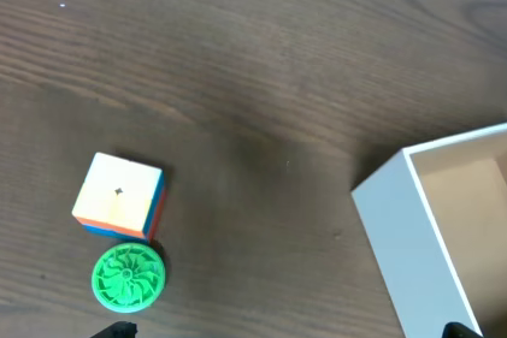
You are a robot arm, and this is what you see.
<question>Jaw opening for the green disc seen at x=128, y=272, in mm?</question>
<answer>51 mm</answer>
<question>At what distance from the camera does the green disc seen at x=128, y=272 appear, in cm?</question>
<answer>28.8 cm</answer>
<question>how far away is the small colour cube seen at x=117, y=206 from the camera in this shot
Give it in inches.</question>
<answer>10.9 in</answer>
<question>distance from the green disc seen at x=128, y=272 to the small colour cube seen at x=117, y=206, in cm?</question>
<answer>5.0 cm</answer>
